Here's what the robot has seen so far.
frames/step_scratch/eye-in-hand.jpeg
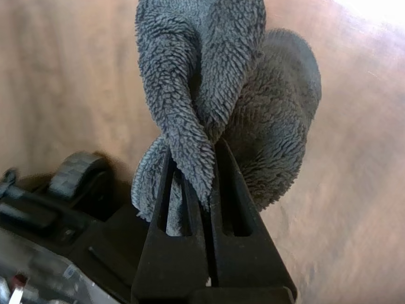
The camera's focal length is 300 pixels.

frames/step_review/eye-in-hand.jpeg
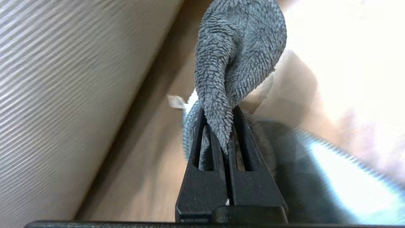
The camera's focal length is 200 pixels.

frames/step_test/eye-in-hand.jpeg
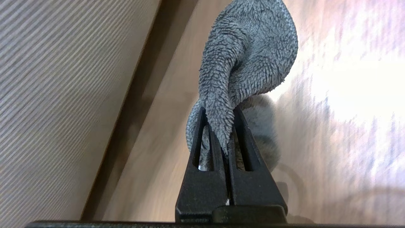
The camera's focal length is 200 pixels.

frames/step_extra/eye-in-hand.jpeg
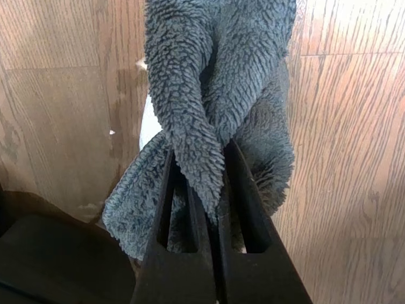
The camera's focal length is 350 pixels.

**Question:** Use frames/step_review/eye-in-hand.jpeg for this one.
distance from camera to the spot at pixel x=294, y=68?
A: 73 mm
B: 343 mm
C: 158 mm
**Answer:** C

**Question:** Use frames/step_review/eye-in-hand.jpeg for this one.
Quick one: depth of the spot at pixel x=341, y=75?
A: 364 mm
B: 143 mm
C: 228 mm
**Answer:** B

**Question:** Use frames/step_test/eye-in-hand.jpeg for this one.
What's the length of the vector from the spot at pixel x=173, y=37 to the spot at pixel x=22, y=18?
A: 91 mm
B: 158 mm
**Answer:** B

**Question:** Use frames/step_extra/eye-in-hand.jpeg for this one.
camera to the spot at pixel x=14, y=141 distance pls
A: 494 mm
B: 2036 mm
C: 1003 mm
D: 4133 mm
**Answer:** A

